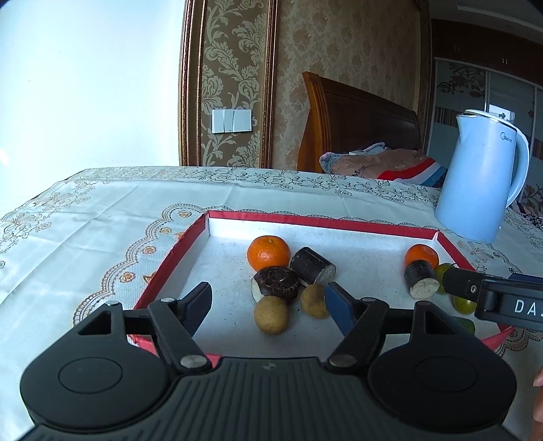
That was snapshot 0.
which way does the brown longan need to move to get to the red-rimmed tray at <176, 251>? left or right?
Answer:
Left.
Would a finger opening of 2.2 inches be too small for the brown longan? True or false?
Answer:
False.
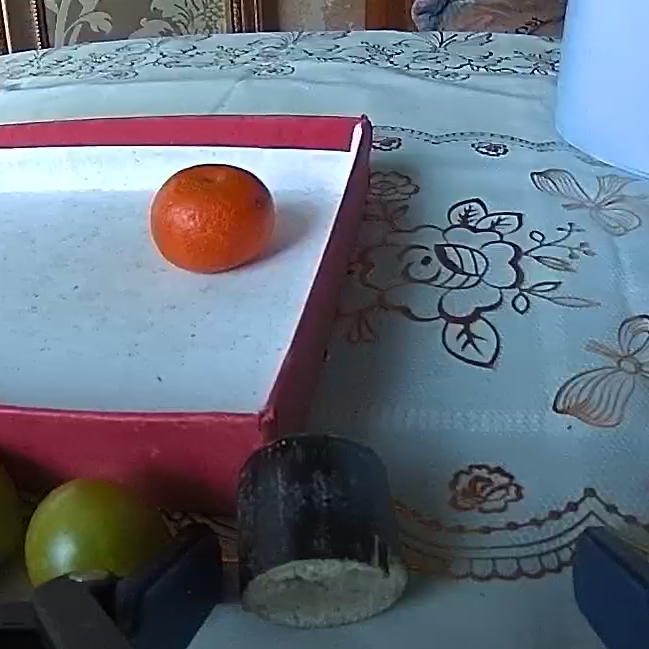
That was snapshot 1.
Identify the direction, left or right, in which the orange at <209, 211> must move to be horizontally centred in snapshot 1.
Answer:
Right.
